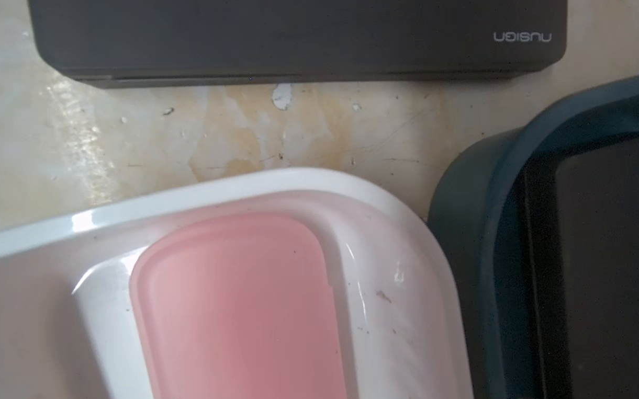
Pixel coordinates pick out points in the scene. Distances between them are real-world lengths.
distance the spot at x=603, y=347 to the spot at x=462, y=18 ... 158 mm
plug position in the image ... not visible
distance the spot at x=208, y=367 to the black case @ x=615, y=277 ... 188 mm
